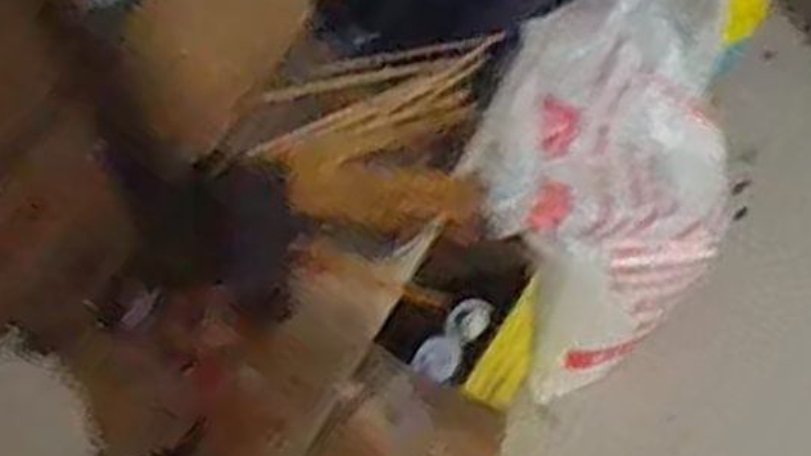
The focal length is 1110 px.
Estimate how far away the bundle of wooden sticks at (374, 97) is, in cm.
114.7
